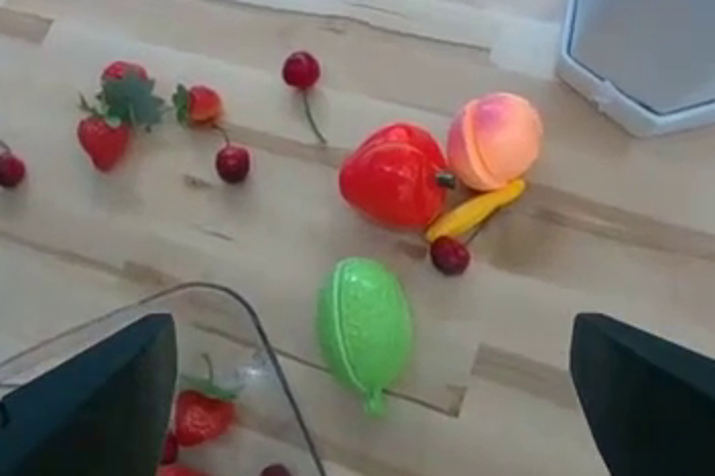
the round green pebbled plastic fruit tip-to-tip length - 2.8 inches
the round green pebbled plastic fruit real width - 1.9 inches
farther object (the white pot | the peach) - The peach
